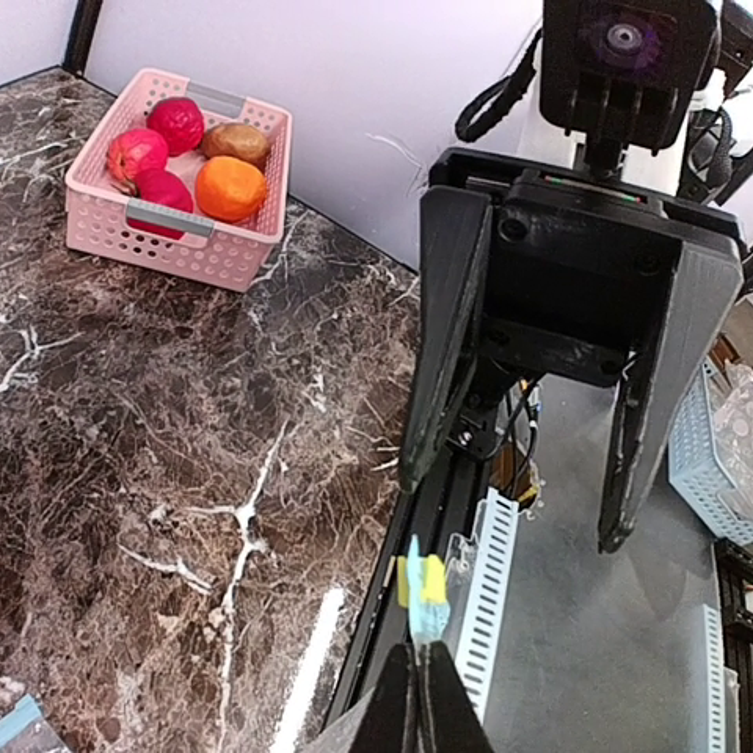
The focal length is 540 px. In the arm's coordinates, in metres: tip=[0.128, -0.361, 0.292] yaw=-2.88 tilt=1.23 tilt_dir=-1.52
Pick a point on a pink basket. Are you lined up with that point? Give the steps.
Pink basket: pixel (223, 254)
Spot straight below the gripper: (192, 731)
Offset right in the image ≈ -0.072 m (measured in the arm's xy plane; from this camera angle, the point appears right of the landing spot)
Offset up in the image ≈ 0.383 m
Image right, in the arm's axes = (cos(yaw), sin(yaw)) = (cos(-2.88), sin(-2.88)) = (-0.966, -0.259)
Image up, in the arm's axes = (-sin(yaw), cos(yaw)) = (0.259, -0.966)
Move = offset right × image right + offset up × image up = -0.072 × (-0.966, -0.259) + 0.383 × (0.259, -0.966) = (0.169, -0.351) m
Goal = tip + move = (0.128, -0.361) + (0.169, -0.351) = (0.297, -0.712) m
Length of the move = √(0.169² + (-0.351)²) = 0.390 m
Lined up (within 0.02 m)? 0.390 ≥ 0.02, so no
